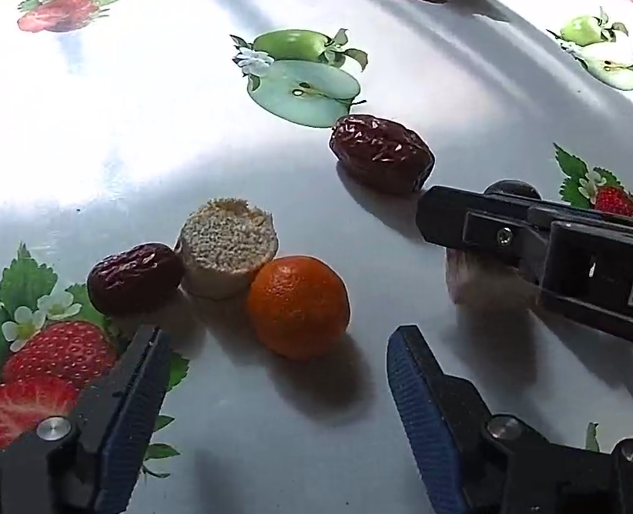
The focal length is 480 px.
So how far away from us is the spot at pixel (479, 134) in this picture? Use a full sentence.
The spot at pixel (479, 134) appears at a camera distance of 0.232 m.
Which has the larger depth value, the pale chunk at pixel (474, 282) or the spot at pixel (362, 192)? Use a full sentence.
Of the two, the pale chunk at pixel (474, 282) and the spot at pixel (362, 192), the farther is the spot at pixel (362, 192).
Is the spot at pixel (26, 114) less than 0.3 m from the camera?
yes
